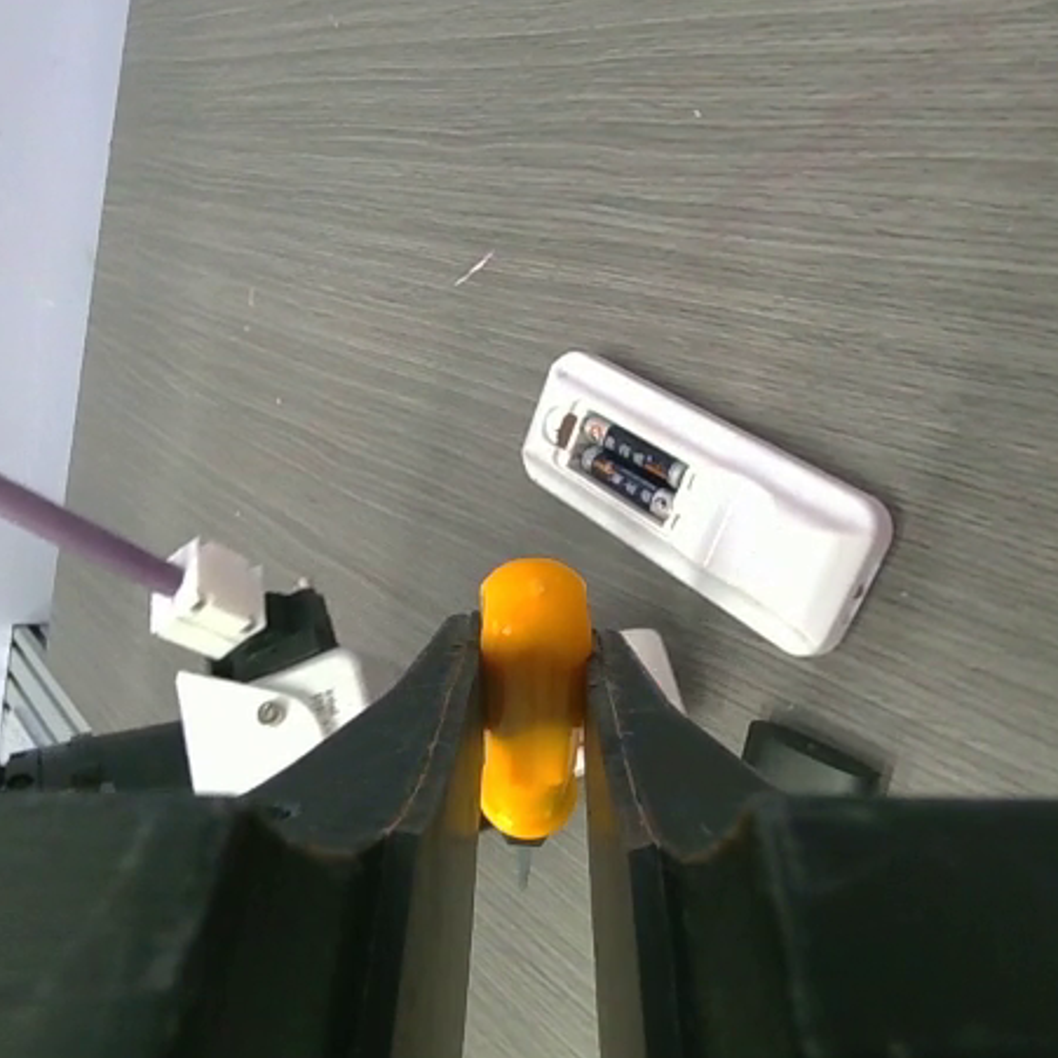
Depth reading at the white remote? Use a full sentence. The camera sees the white remote at a depth of 255 mm.
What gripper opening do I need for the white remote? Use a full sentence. A grasp on the white remote requires a jaw opening of about 48 mm.
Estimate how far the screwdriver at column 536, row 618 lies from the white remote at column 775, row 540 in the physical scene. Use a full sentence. The white remote at column 775, row 540 and the screwdriver at column 536, row 618 sit about 149 mm from each other.
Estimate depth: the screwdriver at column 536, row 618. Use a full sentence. Measured from the camera, the screwdriver at column 536, row 618 is 121 mm away.
